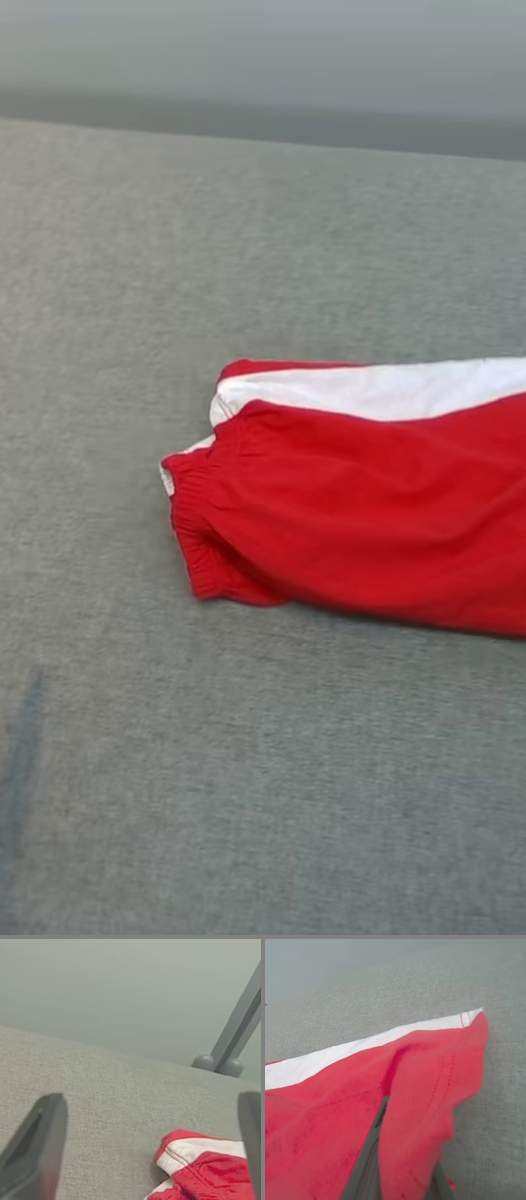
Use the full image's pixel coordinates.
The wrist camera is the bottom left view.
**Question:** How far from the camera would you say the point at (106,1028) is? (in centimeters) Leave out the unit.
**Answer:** 77.9

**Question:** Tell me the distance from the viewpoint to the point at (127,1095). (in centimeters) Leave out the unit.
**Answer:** 41.6

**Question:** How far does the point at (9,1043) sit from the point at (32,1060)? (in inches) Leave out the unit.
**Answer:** 1.3

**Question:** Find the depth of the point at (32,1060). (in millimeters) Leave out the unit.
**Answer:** 419

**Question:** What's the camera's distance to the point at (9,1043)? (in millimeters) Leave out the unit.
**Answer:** 434

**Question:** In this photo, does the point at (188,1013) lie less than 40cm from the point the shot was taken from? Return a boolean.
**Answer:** False

